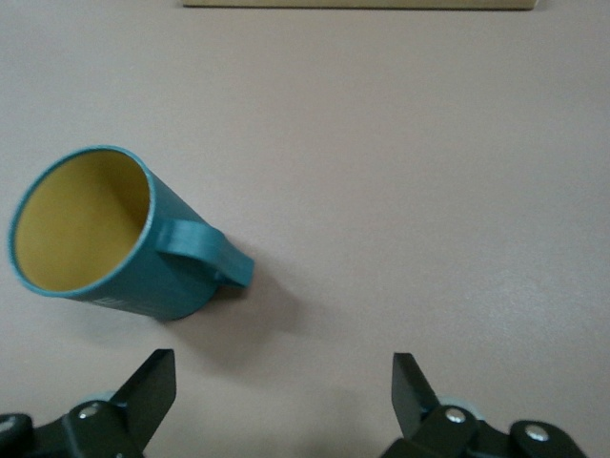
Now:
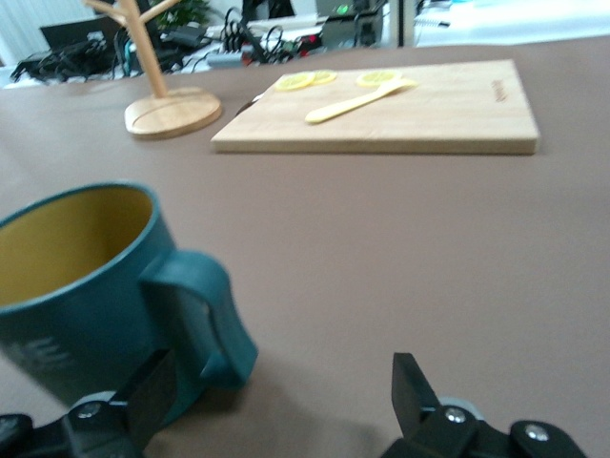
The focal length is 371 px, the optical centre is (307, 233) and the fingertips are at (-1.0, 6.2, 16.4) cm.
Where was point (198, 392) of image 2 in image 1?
[215, 289]
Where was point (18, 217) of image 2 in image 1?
[27, 198]
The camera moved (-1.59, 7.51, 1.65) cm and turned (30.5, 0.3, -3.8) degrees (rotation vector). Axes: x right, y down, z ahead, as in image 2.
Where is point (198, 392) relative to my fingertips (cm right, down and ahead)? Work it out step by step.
In image 1: (215, 289)
Lens distortion: small
Corrected for the turn = (215, 289) rotated by (-30.5, -0.3, 3.8) degrees = (176, 525)
Shift in y = 525 − 392 = 133 px
Pixels from centre = 525 − 233 = 292 px
Depth = (focal length × move down − pixels from centre × move ahead) ÷ shift = (371 × 7.51 − 292 × 1.65) ÷ 133 = (2786.21 − 481.8) ÷ 133 = 2304.41 ÷ 133 = 17.3 cm
Right of the camera = (x − centre x) × depth ÷ focal length = (198 − 307) × 17.3 ÷ 371 = -5.1 cm
Down from the camera = (y − centre y) × depth ÷ focal length = (392 − 233) × 17.3 ÷ 371 = 7.4 cm
Offset = (right, down, depth) − fingertips = (-5.1, 7.4, 17.3) − (-1.0, 6.2, 16.4) = (-4.1, 1.2, 0.9) cm
Would the fingertips close on that exact spot? maybe
